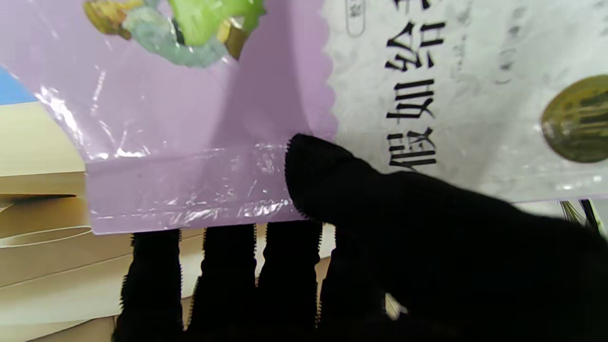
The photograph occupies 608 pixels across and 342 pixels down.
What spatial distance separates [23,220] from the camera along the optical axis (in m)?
0.311

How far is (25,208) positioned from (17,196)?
26 mm

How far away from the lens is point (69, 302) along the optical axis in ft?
0.975

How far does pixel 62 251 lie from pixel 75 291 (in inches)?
2.01

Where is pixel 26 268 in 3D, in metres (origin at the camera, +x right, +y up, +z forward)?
(-0.310, -0.113, 0.294)

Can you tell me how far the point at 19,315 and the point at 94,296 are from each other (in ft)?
0.234

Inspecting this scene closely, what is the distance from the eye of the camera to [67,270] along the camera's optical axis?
306 mm

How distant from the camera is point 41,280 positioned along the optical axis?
0.295m

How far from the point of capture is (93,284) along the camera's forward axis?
1.017 ft

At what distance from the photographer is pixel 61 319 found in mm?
289

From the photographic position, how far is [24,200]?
1.091 ft

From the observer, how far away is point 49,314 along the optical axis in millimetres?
288

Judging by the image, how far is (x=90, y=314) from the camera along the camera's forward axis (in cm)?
29.8

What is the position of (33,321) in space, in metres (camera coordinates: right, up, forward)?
(-0.290, -0.168, 0.280)

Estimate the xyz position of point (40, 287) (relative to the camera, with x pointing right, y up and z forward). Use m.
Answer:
(-0.292, -0.135, 0.293)
